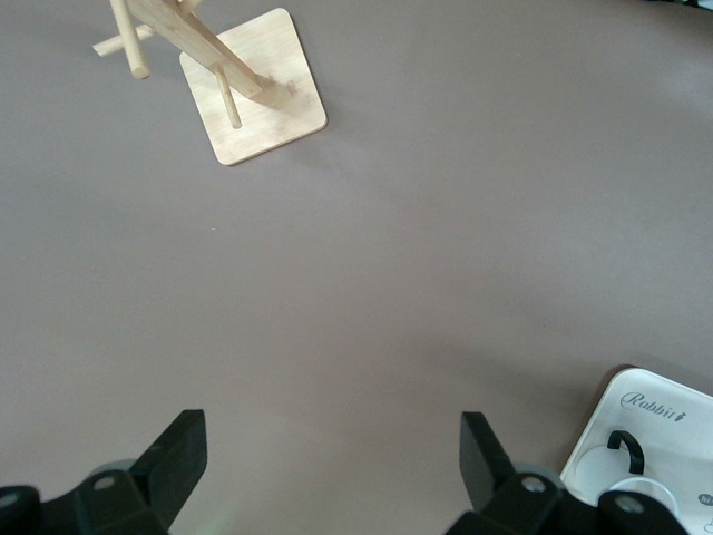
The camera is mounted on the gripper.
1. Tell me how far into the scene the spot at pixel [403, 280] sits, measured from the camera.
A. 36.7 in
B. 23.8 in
B
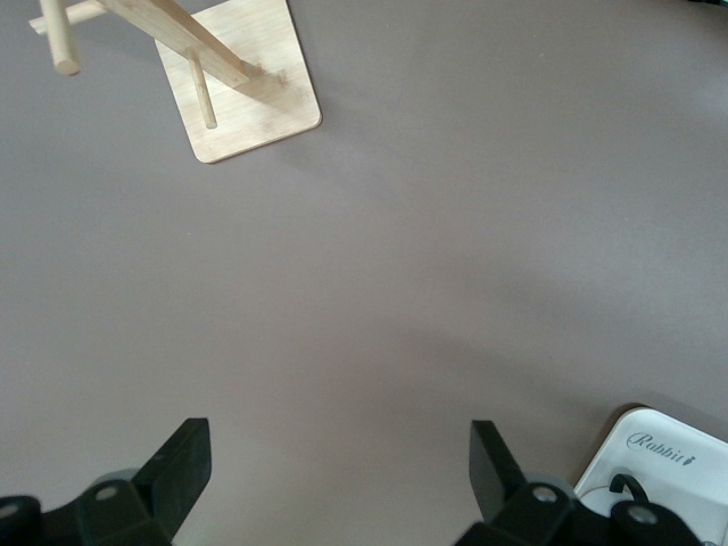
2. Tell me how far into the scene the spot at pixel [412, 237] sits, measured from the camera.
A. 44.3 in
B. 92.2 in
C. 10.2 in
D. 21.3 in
D
